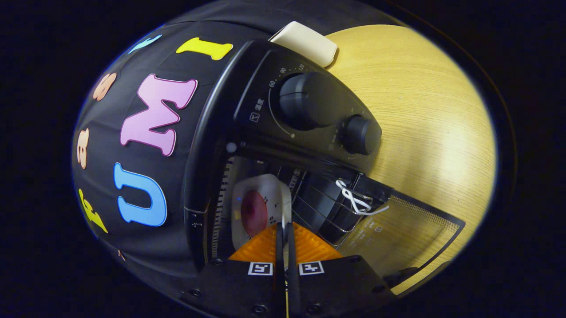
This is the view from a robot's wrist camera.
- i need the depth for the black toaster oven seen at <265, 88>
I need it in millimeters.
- Estimated at 68 mm.
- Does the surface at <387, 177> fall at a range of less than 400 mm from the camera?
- Yep
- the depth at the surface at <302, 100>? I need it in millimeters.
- About 67 mm.
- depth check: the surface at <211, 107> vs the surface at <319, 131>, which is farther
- The farther one is the surface at <319, 131>.
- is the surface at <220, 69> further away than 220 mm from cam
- Yep
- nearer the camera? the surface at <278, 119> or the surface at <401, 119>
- Should be the surface at <278, 119>.
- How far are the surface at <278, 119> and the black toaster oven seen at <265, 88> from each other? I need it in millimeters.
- That's roughly 22 mm.
